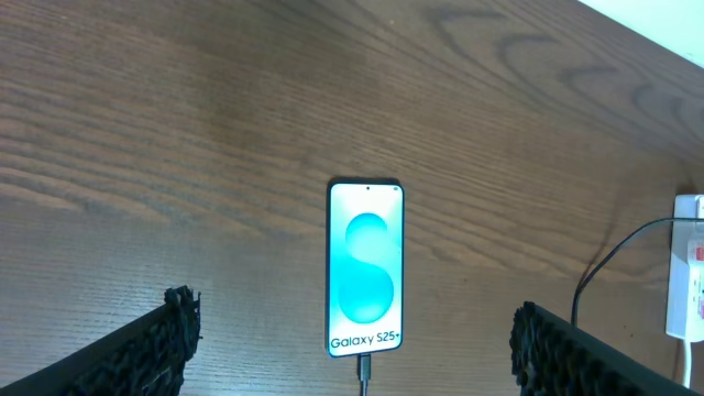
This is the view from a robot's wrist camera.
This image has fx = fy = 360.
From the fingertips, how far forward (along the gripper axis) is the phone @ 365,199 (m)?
0.227
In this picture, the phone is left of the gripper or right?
right
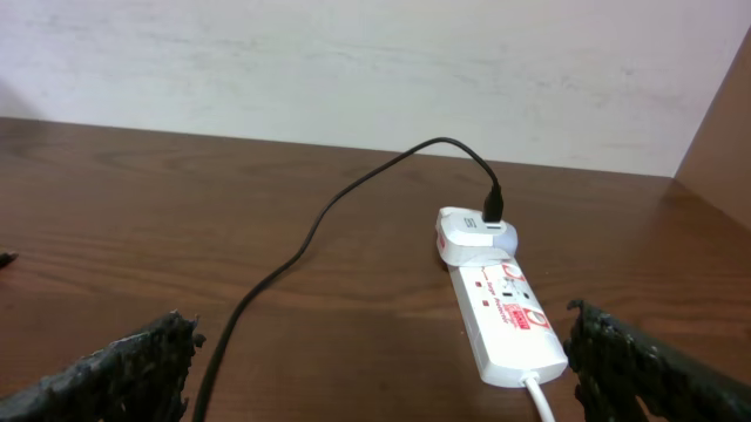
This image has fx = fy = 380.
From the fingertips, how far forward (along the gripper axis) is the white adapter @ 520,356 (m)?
0.131
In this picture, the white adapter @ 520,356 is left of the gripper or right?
right
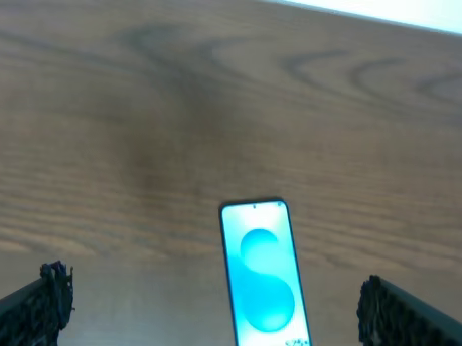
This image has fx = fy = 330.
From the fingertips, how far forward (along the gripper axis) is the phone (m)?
0.189
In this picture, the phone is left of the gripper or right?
right
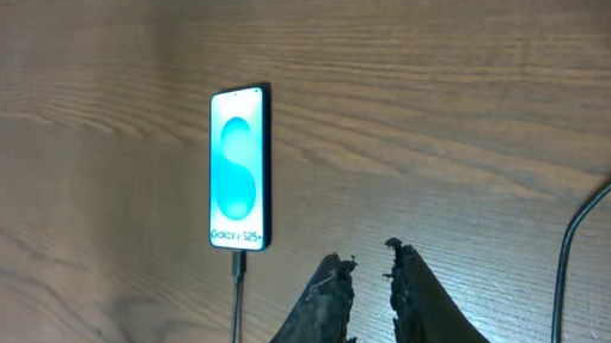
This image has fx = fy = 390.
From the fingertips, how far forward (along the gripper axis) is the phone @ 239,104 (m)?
0.297
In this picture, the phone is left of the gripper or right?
left
